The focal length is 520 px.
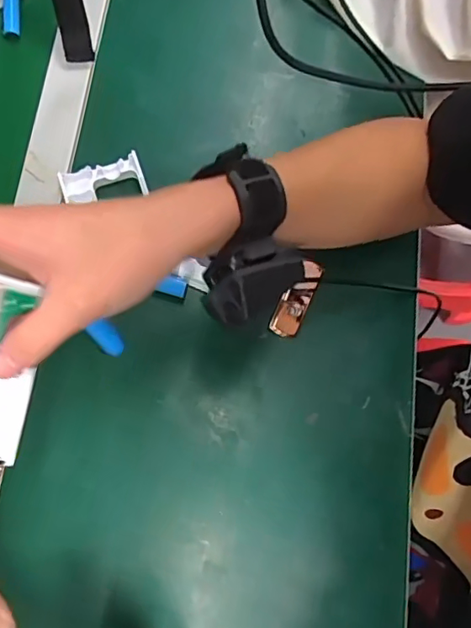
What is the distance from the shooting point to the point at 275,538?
0.371 metres

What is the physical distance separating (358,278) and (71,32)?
0.310 m

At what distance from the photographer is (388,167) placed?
355 millimetres

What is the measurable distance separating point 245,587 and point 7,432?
0.205 meters

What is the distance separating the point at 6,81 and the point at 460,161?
16.05 inches

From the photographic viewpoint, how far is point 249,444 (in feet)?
1.288

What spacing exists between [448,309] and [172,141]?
866mm

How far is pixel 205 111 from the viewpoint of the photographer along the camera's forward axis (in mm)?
497

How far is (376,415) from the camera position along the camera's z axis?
402 mm

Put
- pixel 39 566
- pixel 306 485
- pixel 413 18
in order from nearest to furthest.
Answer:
pixel 39 566 < pixel 306 485 < pixel 413 18

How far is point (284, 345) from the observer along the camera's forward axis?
41.2 centimetres

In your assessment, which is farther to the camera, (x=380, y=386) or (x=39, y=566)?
(x=380, y=386)

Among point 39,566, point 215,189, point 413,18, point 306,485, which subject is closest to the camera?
point 215,189

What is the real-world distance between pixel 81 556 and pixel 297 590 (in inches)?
6.04

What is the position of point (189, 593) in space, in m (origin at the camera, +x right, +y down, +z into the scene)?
(-0.032, 0.195, 0.347)

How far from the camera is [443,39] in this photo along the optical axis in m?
0.460

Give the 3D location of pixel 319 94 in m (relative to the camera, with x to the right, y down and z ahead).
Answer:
(0.069, -0.185, 0.478)

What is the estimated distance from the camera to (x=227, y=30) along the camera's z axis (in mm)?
501

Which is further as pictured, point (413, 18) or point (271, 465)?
point (413, 18)

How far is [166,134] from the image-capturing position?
0.491 metres

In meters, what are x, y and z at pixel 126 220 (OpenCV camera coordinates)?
(-0.053, -0.043, 0.250)

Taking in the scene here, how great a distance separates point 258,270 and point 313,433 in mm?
157
